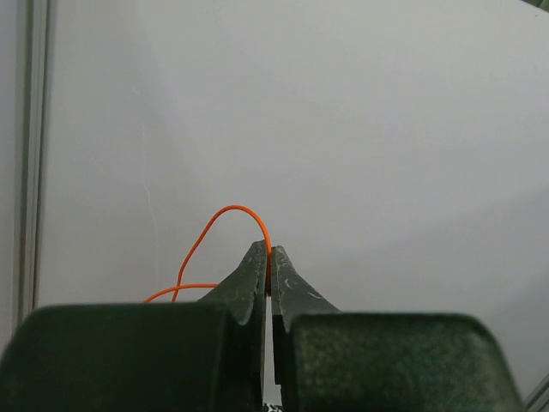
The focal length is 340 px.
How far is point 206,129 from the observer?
52.7 cm

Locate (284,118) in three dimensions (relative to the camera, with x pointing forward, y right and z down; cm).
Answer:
(52.4, 1.4, -14.3)

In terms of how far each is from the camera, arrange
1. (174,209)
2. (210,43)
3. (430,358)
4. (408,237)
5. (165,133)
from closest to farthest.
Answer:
(430,358)
(210,43)
(165,133)
(174,209)
(408,237)

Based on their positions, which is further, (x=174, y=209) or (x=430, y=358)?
(x=174, y=209)

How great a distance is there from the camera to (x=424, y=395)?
3.0 cm

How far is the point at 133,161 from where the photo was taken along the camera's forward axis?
54.4 centimetres

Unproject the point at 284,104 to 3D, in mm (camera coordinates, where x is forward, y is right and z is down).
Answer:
(516, 13, -162)

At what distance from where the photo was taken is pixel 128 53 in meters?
0.480

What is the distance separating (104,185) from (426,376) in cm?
61.1

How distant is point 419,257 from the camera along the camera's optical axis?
2.124ft

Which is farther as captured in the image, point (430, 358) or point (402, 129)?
point (402, 129)

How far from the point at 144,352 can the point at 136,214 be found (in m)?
0.597

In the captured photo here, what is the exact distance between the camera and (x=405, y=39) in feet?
1.586

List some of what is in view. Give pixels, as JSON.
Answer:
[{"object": "thin orange cable", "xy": [232, 208]}]

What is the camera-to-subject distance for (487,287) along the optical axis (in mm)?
691

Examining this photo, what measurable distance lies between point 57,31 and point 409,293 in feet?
2.470

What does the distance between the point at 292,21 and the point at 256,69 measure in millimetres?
82

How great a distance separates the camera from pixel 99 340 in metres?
0.032
